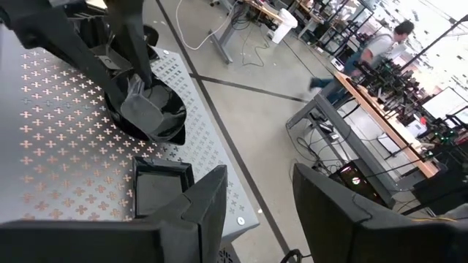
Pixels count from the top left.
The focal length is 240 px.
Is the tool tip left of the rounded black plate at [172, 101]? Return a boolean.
false
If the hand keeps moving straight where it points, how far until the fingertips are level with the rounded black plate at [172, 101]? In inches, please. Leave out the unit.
7.0
